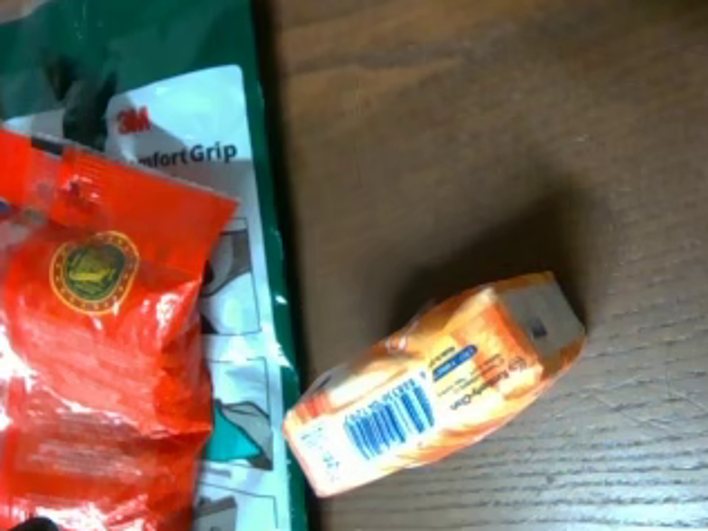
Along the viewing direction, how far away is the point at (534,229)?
20.9 centimetres

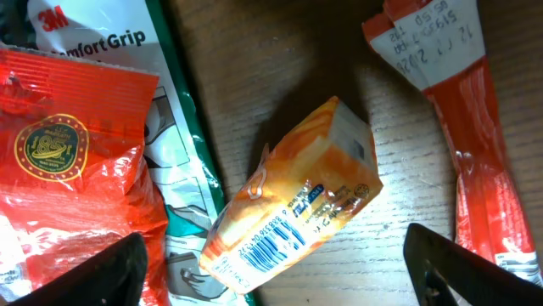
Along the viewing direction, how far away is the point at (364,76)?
11.2 centimetres

